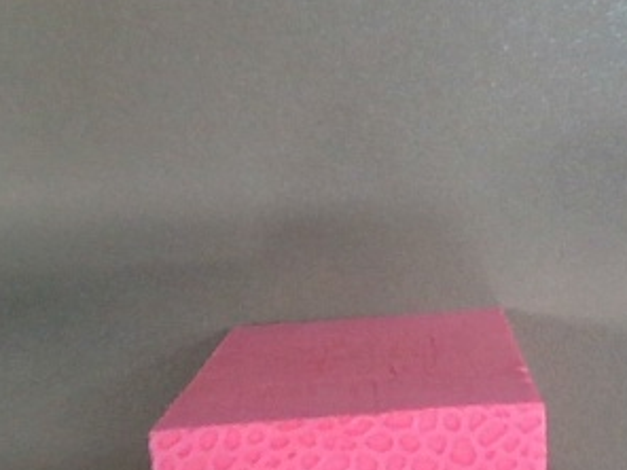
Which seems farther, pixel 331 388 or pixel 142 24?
pixel 142 24

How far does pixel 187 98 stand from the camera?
0.597 feet

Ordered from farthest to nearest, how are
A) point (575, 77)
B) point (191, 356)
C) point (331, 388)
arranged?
point (191, 356), point (575, 77), point (331, 388)

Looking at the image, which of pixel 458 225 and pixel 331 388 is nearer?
pixel 331 388

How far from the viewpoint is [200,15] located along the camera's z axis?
0.18 m

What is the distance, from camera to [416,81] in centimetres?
17.4

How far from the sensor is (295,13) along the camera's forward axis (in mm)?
175

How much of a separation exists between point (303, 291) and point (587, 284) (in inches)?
2.48

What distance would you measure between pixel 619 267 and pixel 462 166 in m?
0.04

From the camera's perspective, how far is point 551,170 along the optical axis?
17.3cm

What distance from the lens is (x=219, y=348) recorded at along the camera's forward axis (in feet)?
0.57

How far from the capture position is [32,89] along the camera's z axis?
18.8 centimetres

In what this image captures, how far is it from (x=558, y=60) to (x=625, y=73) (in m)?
0.01

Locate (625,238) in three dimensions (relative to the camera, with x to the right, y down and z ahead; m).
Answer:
(0.069, 0.001, 0.173)

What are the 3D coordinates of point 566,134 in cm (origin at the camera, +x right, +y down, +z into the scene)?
(5.5, -2.2, 17.2)

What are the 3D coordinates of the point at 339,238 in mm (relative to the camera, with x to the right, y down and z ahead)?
(6, 1, 182)

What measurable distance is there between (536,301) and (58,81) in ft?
0.38

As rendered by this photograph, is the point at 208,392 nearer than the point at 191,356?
Yes

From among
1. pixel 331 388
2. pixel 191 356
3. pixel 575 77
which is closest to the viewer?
pixel 331 388

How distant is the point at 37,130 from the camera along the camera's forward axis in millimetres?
189

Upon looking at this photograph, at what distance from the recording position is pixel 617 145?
0.559 ft

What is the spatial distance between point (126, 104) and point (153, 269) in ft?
0.12
